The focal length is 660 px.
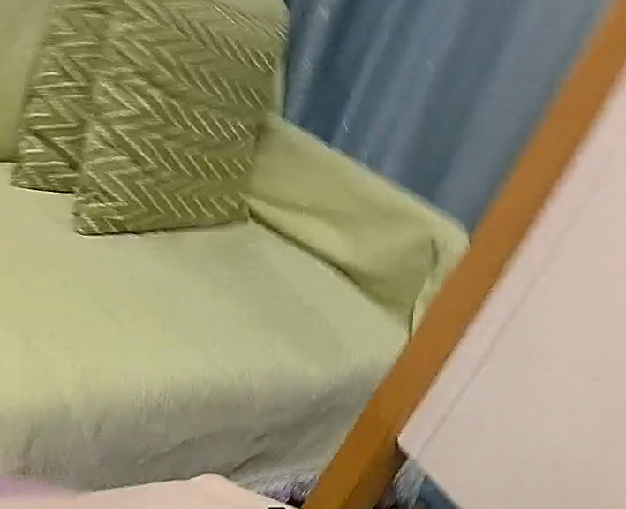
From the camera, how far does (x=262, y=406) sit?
30.08 inches

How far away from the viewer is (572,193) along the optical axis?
1.077 ft

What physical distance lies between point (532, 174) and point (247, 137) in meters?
0.765

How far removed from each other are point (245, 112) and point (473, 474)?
0.830m

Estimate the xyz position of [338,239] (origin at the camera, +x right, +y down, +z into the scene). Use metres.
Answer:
(0.044, -0.026, 1.140)

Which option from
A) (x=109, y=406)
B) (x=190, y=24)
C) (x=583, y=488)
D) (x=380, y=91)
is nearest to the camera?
(x=583, y=488)

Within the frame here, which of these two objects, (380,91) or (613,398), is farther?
(380,91)

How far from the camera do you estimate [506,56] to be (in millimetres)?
1158

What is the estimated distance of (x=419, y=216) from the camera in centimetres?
109.5

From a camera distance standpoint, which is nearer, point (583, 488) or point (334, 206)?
point (583, 488)

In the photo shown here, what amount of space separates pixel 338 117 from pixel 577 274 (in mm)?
1108

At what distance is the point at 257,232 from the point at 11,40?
1.703 feet

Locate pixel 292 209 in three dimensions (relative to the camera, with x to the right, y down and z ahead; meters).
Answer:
(-0.035, -0.078, 1.148)

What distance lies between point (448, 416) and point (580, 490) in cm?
8.3

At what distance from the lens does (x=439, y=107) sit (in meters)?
1.284

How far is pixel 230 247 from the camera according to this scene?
1019 millimetres

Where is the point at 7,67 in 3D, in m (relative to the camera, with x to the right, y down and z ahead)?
(-0.455, -0.299, 0.898)

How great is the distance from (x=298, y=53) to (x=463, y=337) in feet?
3.734

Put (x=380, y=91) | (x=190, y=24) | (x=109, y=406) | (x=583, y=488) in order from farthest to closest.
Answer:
(x=380, y=91), (x=190, y=24), (x=109, y=406), (x=583, y=488)

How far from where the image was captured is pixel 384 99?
53.55 inches

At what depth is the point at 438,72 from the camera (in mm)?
1279

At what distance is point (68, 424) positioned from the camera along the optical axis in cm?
58.6

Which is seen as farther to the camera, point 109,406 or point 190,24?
point 190,24
